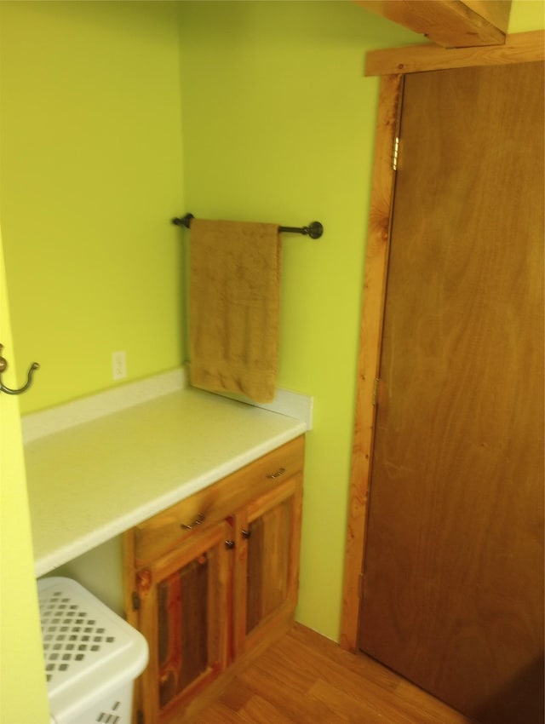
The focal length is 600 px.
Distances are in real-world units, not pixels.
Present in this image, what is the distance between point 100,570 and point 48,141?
1240 mm

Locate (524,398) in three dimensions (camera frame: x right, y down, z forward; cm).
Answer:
(67, 10, 158)

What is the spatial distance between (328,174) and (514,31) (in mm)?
618

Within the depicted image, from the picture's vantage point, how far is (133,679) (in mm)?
1485

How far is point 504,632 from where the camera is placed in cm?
176

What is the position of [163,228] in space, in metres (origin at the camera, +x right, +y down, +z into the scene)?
(-0.40, -0.48, 2.17)

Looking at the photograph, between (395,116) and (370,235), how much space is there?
1.08 ft

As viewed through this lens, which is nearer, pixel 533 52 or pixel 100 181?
pixel 533 52

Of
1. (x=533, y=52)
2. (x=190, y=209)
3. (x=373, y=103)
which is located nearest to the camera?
(x=533, y=52)

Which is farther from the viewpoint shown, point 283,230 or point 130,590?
point 283,230

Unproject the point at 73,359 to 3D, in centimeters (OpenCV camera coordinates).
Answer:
(-65, -1, 197)

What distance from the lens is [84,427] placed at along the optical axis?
6.49 feet

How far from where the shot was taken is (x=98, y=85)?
1862 millimetres

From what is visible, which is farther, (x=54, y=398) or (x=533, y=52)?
(x=54, y=398)

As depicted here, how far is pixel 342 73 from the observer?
5.69ft

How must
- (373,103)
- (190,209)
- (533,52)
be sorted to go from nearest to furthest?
(533,52) → (373,103) → (190,209)

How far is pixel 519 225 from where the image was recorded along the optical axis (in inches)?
58.9

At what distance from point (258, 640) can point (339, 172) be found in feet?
5.26

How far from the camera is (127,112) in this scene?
1966mm

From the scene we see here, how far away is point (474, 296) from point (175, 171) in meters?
1.18

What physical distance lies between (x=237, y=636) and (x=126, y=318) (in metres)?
1.14

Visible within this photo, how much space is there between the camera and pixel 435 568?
1865mm

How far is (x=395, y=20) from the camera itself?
1.29 metres
